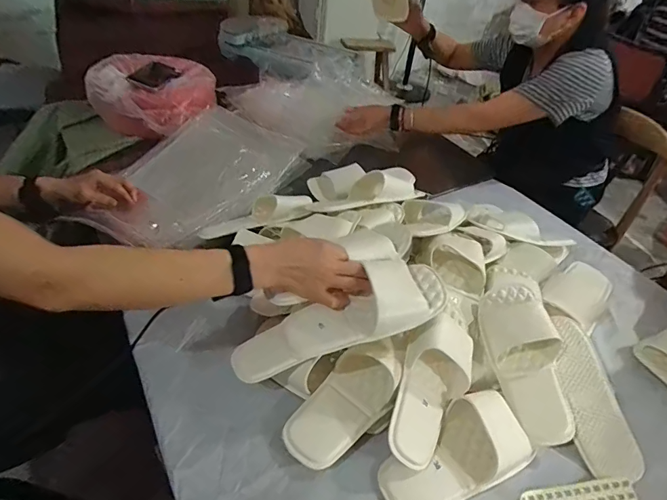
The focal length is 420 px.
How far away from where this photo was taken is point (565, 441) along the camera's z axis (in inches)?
22.10

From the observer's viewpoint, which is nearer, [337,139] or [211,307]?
[211,307]

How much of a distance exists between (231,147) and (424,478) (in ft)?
2.868

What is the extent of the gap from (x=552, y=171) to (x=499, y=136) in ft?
0.724

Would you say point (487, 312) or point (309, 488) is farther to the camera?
point (487, 312)

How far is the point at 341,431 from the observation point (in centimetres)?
55.2

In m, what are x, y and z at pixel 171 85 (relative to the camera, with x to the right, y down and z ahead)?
(-0.422, -0.427, 1.085)

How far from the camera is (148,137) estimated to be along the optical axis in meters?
1.056

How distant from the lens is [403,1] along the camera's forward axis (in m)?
1.161

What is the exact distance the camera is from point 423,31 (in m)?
1.283

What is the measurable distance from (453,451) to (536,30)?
1021mm

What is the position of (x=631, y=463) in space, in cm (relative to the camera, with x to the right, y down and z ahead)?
(40.2, 28.9, 56.4)

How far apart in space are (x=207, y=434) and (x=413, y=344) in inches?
12.06

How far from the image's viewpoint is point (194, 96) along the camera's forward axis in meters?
1.088

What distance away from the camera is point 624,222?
1423 mm

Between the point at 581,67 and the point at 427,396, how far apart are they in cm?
89.2

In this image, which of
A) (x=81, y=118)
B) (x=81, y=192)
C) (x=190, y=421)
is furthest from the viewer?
(x=81, y=118)

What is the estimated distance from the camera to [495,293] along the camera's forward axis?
68.3cm

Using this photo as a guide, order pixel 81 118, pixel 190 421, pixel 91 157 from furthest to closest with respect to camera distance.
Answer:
pixel 81 118, pixel 91 157, pixel 190 421

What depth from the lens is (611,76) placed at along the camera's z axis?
1014mm

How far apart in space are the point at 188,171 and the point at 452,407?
2.647 ft

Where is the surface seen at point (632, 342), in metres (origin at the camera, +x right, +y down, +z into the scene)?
(0.532, 0.165, 0.744)

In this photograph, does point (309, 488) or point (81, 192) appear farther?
point (81, 192)
